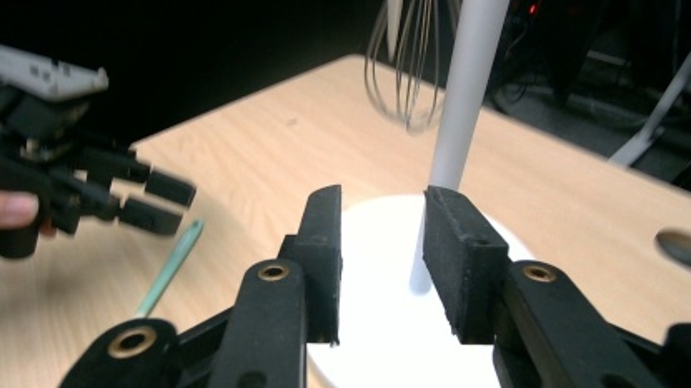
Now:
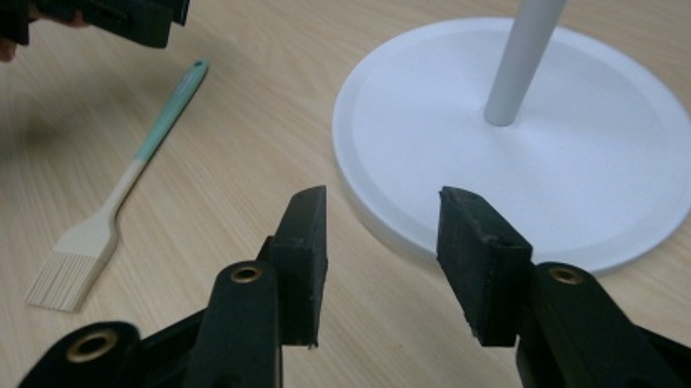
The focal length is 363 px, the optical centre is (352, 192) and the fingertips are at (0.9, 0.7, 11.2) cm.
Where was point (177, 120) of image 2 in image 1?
[176, 273]
